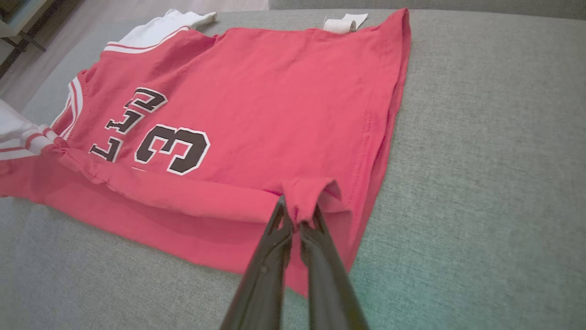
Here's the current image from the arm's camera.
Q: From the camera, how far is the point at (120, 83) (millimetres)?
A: About 268 mm.
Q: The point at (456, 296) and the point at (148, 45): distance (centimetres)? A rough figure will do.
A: About 42 cm.
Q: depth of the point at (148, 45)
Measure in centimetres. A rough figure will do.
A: About 30 cm.
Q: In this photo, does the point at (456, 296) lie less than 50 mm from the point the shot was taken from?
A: No.
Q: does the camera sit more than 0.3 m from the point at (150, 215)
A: No.
